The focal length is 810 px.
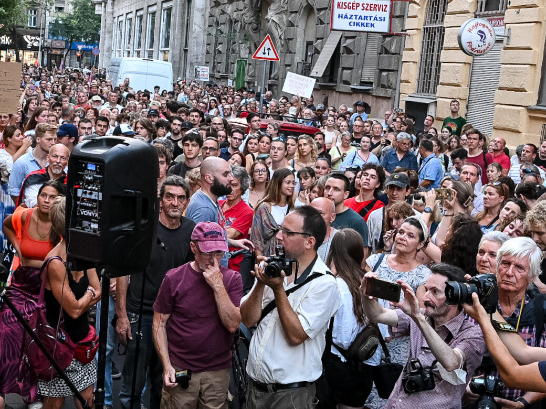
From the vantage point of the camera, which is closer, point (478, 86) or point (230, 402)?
point (230, 402)

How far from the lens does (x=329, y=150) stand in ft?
39.2

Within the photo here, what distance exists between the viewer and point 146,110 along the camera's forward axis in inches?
696

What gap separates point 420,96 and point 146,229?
52.8 ft

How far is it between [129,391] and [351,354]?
86.3 inches

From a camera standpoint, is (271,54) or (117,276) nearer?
(117,276)

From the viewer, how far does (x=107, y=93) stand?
2706cm

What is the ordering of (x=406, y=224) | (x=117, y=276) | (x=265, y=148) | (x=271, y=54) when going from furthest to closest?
(x=271, y=54) > (x=265, y=148) > (x=406, y=224) > (x=117, y=276)

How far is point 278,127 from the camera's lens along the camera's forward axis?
15.7m

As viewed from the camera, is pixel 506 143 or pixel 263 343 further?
pixel 506 143

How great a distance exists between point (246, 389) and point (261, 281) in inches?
44.5

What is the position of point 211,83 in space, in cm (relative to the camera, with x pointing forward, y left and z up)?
(3701, 283, 559)

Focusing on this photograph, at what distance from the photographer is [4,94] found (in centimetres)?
804

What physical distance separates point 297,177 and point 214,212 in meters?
2.40

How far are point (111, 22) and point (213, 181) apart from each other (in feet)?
242

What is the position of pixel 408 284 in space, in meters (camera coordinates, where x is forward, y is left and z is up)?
(5.15, -0.84, -0.50)

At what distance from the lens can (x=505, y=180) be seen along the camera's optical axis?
27.4ft

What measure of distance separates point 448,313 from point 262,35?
2745 centimetres

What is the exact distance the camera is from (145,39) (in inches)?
2293

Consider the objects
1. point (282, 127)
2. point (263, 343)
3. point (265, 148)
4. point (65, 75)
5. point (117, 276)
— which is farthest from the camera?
point (65, 75)

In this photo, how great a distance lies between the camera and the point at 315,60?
25.4 m

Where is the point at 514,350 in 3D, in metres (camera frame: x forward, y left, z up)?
(4.04, -1.17, -0.71)

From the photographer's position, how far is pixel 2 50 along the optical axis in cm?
6455
